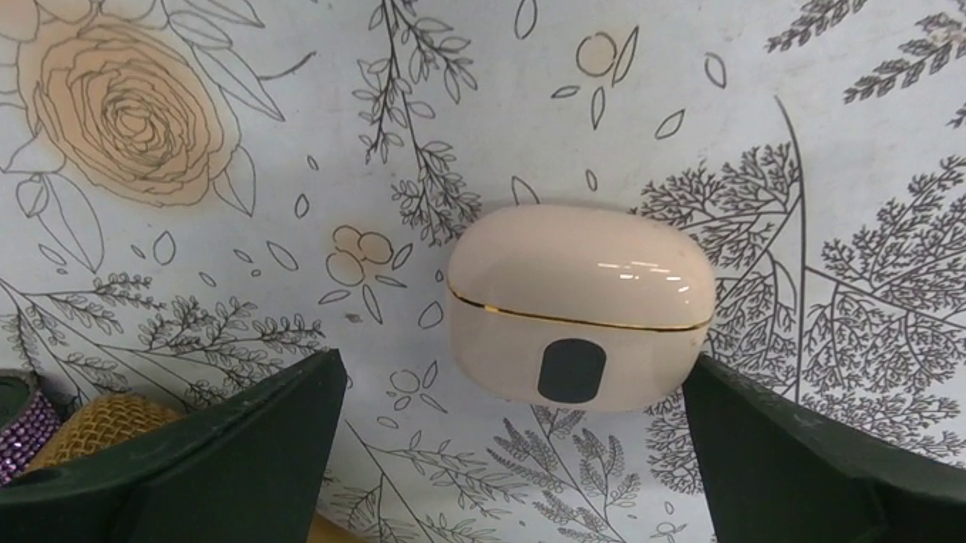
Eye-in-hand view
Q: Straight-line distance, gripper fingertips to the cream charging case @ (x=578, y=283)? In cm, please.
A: 4.5 centimeters
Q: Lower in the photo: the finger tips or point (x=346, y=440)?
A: point (x=346, y=440)
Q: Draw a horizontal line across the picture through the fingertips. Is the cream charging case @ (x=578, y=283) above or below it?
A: above
